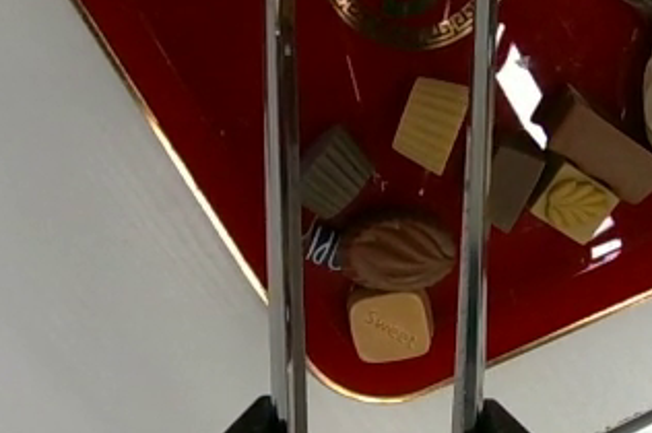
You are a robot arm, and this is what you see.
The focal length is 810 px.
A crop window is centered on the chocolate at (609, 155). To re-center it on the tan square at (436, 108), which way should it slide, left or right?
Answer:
Left
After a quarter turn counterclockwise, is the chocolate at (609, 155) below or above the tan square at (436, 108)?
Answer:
Above
